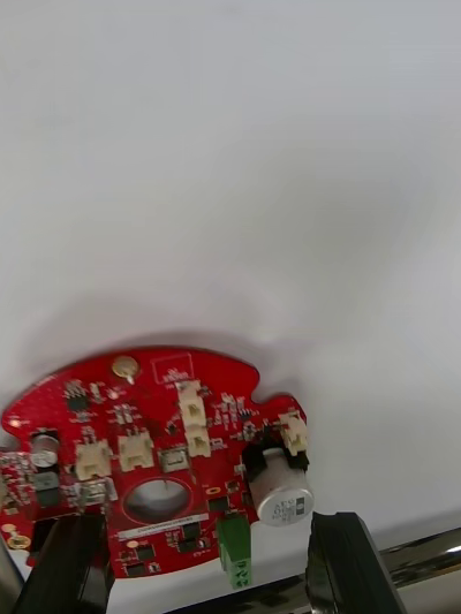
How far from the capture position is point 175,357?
110mm

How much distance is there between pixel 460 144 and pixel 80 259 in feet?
0.35

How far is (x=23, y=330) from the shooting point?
0.377 feet

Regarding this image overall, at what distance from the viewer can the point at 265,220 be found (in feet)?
0.40

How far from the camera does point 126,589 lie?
149 mm

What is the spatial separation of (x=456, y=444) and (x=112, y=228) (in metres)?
0.14

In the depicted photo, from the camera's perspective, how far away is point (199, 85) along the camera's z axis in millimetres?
108

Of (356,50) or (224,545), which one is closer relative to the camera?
(356,50)

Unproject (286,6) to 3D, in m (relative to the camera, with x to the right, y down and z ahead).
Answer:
(0.013, -0.071, 0.107)

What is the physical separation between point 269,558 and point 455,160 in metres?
0.14

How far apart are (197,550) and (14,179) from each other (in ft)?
0.41

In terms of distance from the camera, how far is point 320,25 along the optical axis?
4.34 inches

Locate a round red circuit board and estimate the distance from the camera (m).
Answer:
(159, 442), 0.119 m

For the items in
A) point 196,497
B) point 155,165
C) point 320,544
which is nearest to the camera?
point 320,544

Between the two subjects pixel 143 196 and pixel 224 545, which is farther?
pixel 224 545

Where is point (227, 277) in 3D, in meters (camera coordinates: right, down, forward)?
(-0.001, -0.008, 0.123)

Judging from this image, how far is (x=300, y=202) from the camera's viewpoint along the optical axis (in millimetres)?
121

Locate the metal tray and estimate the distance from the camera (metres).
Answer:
[443,544], 0.170 metres

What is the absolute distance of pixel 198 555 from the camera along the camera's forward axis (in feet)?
0.48
